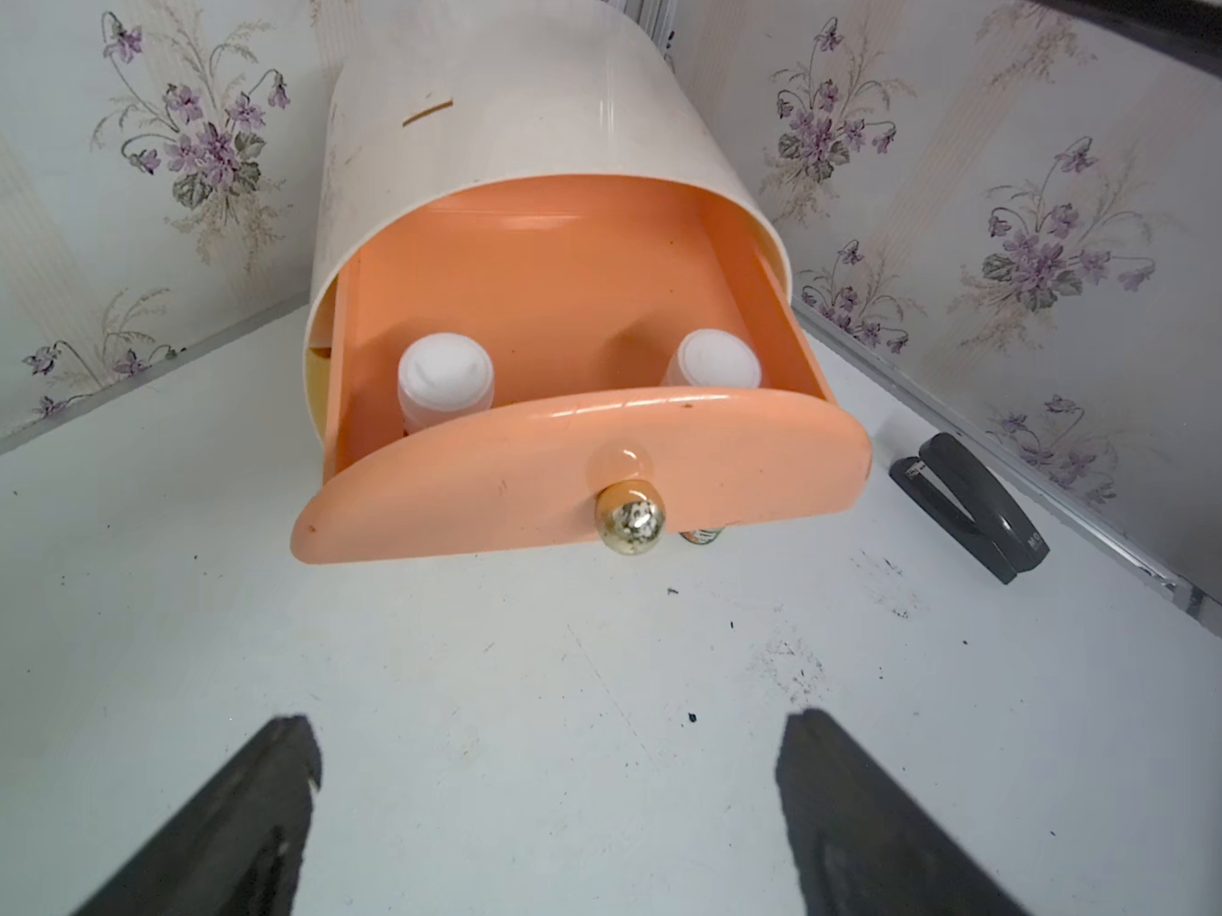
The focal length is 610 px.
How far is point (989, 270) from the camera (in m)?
0.533
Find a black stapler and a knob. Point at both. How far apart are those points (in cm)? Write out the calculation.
Black stapler: pixel (965, 503), depth ≈ 44.5 cm
Knob: pixel (629, 517), depth ≈ 19.2 cm
Difference across the image ≈ 27.9 cm
Depth difference = 44.5 − 19.2 = 25.3 cm
Distance = √(difference across the image² + depth difference²) = √(27.9² + 25.3²) = 37.7 cm
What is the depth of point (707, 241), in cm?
32.0
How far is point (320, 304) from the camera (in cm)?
24.6
